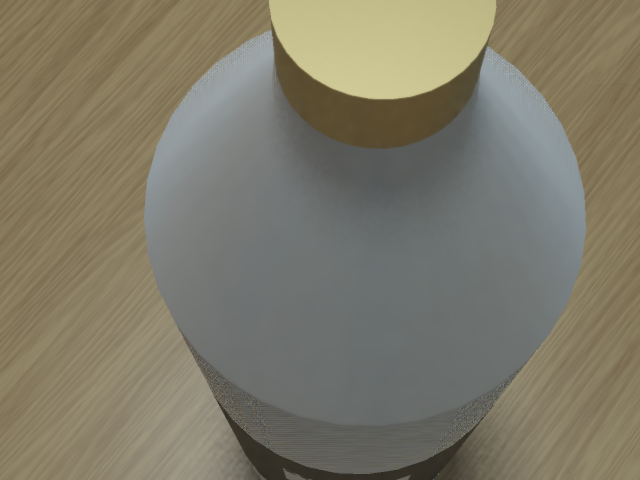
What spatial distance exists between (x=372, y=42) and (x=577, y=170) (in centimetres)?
9.0

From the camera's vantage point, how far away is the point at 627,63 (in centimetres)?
48.8

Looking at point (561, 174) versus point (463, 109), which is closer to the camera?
point (463, 109)

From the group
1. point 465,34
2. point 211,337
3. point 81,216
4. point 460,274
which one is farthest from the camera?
point 81,216

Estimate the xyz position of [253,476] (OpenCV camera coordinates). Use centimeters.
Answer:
(-2.6, 9.3, 43.2)

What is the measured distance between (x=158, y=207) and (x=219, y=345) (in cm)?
3.0

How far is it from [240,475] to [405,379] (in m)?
0.249

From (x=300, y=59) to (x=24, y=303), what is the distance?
0.338 meters

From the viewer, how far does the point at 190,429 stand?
1.436 feet

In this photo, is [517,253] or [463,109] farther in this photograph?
[517,253]

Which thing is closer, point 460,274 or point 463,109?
point 463,109

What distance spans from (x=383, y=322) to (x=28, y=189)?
0.318 metres

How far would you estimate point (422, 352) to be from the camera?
7.60 inches

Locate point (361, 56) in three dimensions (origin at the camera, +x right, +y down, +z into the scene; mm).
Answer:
(5, -24, 142)

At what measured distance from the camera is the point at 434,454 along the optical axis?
0.278m

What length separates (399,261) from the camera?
0.176 meters

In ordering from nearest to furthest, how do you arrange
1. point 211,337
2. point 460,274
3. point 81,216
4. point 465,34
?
point 465,34 → point 460,274 → point 211,337 → point 81,216

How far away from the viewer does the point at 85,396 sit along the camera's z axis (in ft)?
1.451

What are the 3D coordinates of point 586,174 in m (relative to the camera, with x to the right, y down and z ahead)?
(0.114, -0.028, 0.471)

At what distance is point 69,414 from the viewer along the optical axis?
1.444ft

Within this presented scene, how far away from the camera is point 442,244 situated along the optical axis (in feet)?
0.580

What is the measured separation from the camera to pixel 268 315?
0.192 metres
